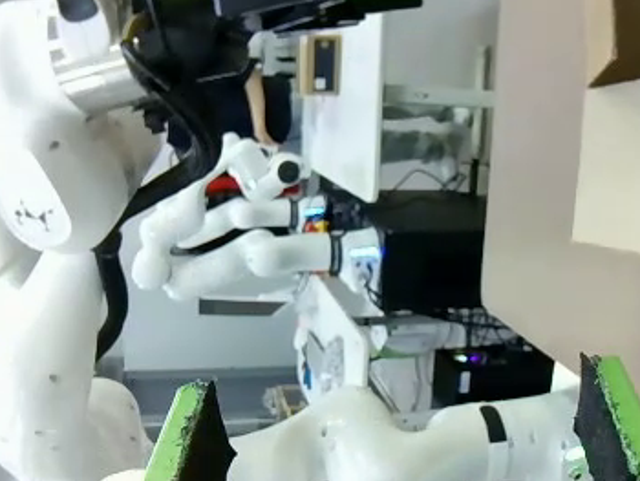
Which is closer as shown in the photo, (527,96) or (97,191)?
(97,191)

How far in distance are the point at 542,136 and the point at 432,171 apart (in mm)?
2581

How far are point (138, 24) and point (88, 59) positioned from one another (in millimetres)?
39

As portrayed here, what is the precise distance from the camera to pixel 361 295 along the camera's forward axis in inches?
84.97

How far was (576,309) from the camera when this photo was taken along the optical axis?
0.68 m

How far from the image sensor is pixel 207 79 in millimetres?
390

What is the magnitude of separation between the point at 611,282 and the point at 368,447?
320 millimetres

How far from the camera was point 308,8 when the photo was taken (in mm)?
327

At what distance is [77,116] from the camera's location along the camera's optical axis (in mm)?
414

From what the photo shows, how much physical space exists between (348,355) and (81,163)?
5.346ft

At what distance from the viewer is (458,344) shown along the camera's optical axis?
7.346ft

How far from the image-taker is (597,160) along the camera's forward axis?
0.47 m

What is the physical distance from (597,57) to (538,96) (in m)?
0.34

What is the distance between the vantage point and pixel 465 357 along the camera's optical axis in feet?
7.32

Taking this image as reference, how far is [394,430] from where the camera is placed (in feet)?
2.46

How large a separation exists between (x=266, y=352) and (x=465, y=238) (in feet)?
12.86

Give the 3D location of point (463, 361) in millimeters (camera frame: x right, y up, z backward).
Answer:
(489, -416, -2222)

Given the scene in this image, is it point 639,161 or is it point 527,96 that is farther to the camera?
point 527,96

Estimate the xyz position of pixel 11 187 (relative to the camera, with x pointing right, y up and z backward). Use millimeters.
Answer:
(-213, 36, -426)

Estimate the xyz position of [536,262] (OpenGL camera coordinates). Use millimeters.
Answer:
(258, -27, -767)
